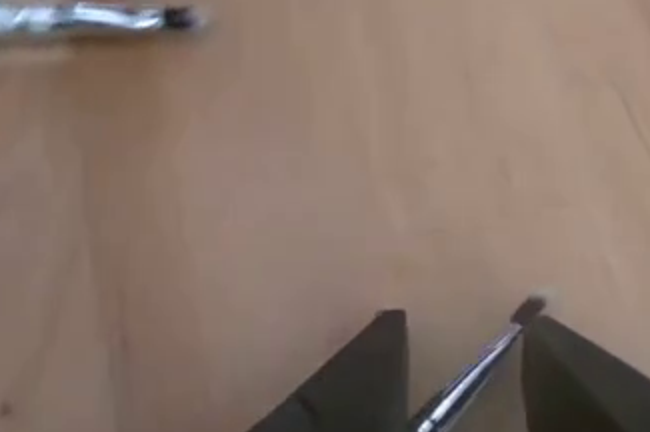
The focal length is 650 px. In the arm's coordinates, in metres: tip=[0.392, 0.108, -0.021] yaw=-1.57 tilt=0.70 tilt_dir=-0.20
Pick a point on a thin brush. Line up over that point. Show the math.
Thin brush: at (473, 383)
Where the gripper would land: (470, 342)
Offset right in the image ≈ -0.001 m
Offset up in the image ≈ -0.007 m
Image right, in the arm's axes = (cos(yaw), sin(yaw)) = (cos(-1.57), sin(-1.57)) = (0.001, -1.000)
Image up, in the arm's axes = (-sin(yaw), cos(yaw)) = (1.000, 0.001)
Move = offset right * image right + offset up * image up = -0.001 * (0.001, -1.000) + (-0.007) * (1.000, 0.001) = (-0.007, 0.001) m
Target = tip + move = (0.392, 0.108) + (-0.007, 0.001) = (0.385, 0.109) m
Length of the move = sqrt((-0.007)^2 + 0.001^2) = 0.007 m
Already lined up (within 0.02 m)? 0.007 < 0.02, so yes
